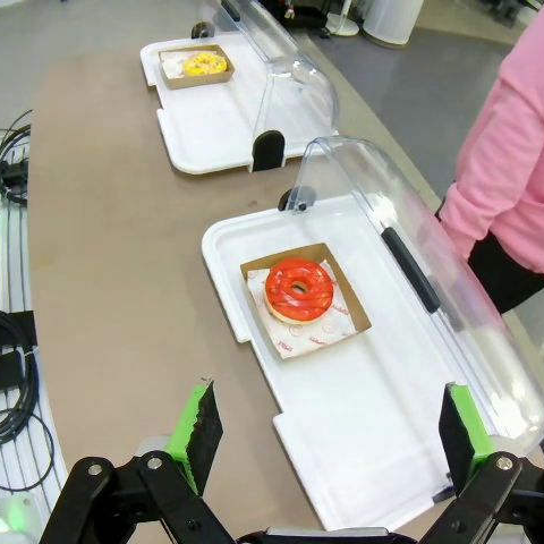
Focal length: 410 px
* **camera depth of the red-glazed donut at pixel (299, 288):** 53 cm
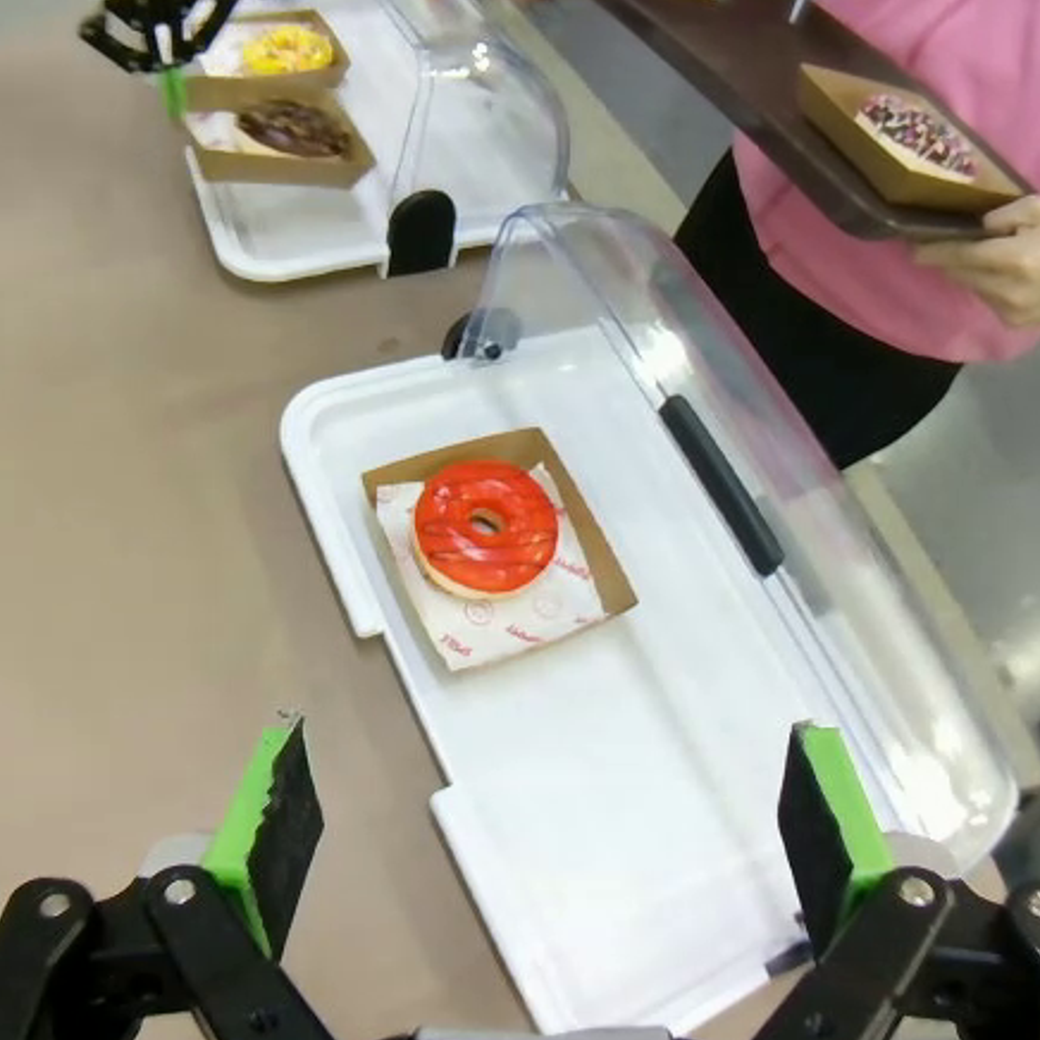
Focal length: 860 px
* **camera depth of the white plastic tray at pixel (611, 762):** 49 cm
